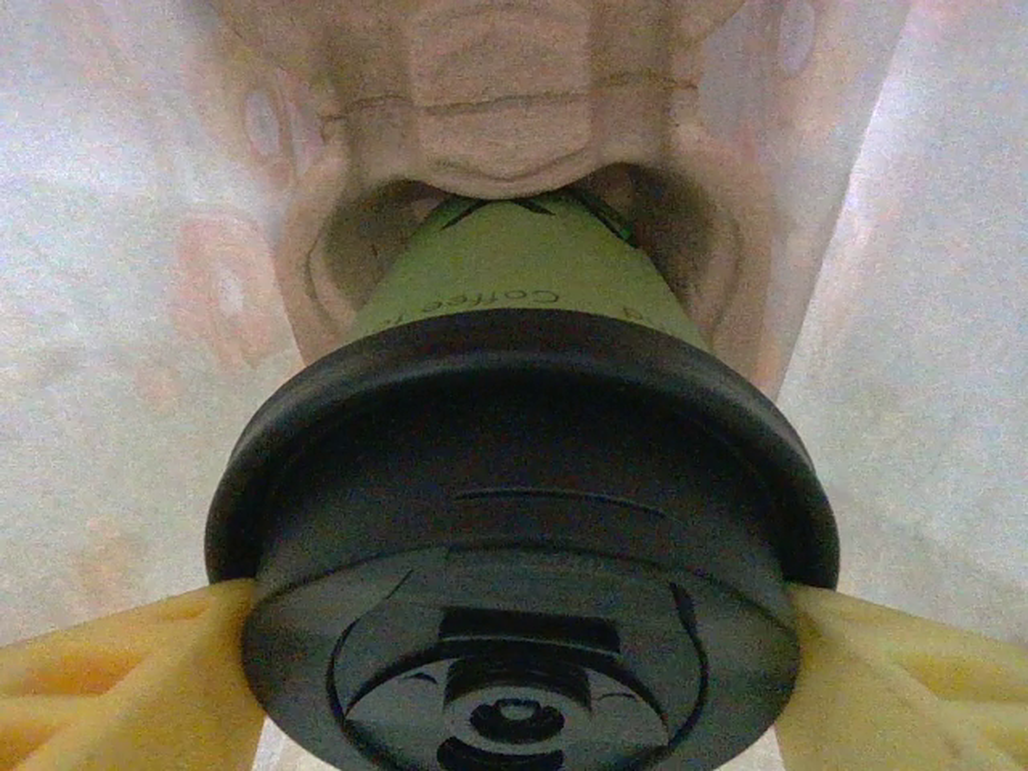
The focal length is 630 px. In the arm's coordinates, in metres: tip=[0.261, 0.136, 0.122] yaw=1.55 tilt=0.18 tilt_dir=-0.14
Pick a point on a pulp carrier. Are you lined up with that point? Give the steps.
Pulp carrier: pixel (498, 97)
Where the gripper would land: (520, 611)
Error right in the picture ≈ -0.005 m
Error up in the picture ≈ 0.056 m
Picture right, in the arm's axes = (cos(yaw), sin(yaw)) = (cos(1.55), sin(1.55)) = (0.021, 1.000)
Picture up, in the arm's axes = (-sin(yaw), cos(yaw)) = (-1.000, 0.021)
Move = error right × picture right + error up × picture up = -0.005 × (0.021, 1.000) + 0.056 × (-1.000, 0.021) = (-0.056, -0.004) m
Target = tip + move = (0.261, 0.136) + (-0.056, -0.004) = (0.205, 0.132) m
Length of the move = √((-0.056)² + (-0.004)²) = 0.056 m
Lined up (within 0.02 m)? 0.056 ≥ 0.02, so no
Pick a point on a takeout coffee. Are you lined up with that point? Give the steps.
Takeout coffee: pixel (522, 482)
Where the gripper would land: (520, 611)
Error right in the picture ≈ 0.000 m
Error up in the picture ≈ 0.036 m
Picture right, in the arm's axes = (cos(yaw), sin(yaw)) = (cos(1.55), sin(1.55)) = (0.021, 1.000)
Picture up, in the arm's axes = (-sin(yaw), cos(yaw)) = (-1.000, 0.021)
Move = error right × picture right + error up × picture up = 0.000 × (0.021, 1.000) + 0.036 × (-1.000, 0.021) = (-0.036, 0.001) m
Target = tip + move = (0.261, 0.136) + (-0.036, 0.001) = (0.225, 0.137) m
Length of the move = √((-0.036)² + 0.001²) = 0.036 m
Lined up (within 0.02 m)? 0.036 ≥ 0.02, so no
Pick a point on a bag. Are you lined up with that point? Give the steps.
Bag: pixel (129, 322)
Where the gripper would land: (520, 611)
Error right in the picture ≈ -0.065 m
Error up in the picture ≈ 0.030 m
Picture right, in the arm's axes = (cos(yaw), sin(yaw)) = (cos(1.55), sin(1.55)) = (0.021, 1.000)
Picture up, in the arm's axes = (-sin(yaw), cos(yaw)) = (-1.000, 0.021)
Move = error right × picture right + error up × picture up = -0.065 × (0.021, 1.000) + 0.030 × (-1.000, 0.021) = (-0.031, -0.064) m
Target = tip + move = (0.261, 0.136) + (-0.031, -0.064) = (0.230, 0.072) m
Length of the move = √((-0.031)² + (-0.064)²) = 0.071 m
Lined up (within 0.02 m)? 0.071 ≥ 0.02, so no
